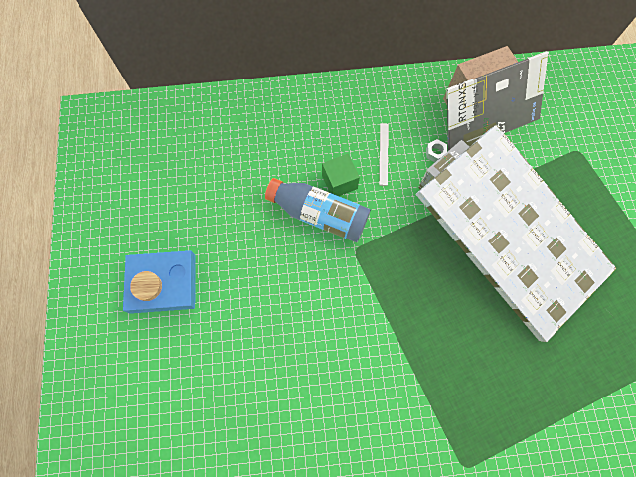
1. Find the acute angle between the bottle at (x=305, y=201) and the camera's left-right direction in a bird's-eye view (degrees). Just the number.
23
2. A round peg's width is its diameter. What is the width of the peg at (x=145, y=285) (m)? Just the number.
0.035
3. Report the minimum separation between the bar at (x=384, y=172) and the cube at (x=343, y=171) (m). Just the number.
0.030
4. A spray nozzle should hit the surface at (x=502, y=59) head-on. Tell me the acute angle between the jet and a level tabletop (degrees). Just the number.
90
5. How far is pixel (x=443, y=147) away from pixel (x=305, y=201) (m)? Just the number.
0.213
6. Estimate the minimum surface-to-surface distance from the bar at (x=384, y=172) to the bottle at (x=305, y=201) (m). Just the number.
0.051
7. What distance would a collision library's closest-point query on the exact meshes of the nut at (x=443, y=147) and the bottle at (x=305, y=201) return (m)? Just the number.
0.122
